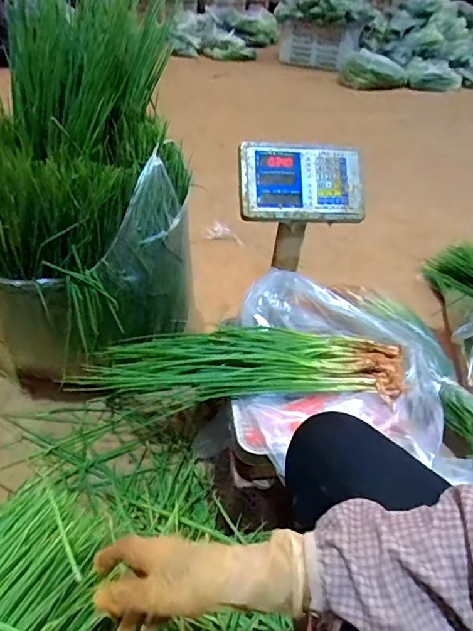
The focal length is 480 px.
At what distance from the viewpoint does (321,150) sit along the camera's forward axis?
91.1cm

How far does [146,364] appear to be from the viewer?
83.2 centimetres

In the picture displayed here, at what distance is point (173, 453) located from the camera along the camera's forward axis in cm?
99.0

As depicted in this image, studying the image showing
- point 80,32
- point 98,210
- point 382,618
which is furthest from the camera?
point 80,32

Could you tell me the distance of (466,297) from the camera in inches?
45.30

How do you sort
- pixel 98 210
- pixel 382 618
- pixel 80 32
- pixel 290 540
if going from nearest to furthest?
1. pixel 382 618
2. pixel 290 540
3. pixel 98 210
4. pixel 80 32

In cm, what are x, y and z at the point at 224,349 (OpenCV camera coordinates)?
(-2.1, 6.0, 85.6)

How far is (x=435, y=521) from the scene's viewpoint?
359mm

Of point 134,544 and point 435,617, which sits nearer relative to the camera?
point 435,617

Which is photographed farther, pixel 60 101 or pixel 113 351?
pixel 113 351

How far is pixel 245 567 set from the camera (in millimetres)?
373

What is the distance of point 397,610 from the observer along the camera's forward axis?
33.7 centimetres

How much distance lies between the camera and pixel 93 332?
2.748 ft

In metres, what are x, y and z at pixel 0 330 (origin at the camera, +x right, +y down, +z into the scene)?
(-0.453, 0.028, 0.921)

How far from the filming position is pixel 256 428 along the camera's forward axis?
0.76 meters

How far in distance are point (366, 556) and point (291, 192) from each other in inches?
26.80

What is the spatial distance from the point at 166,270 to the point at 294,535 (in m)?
0.63

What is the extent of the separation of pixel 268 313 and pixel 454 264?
1.595ft

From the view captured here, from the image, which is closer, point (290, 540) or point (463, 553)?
point (463, 553)

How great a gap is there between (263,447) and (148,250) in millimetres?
398

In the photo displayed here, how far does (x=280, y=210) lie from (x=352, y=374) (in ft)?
1.06

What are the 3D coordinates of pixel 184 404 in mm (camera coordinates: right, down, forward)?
(-87, 150, 811)

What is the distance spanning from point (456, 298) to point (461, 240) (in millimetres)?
1480
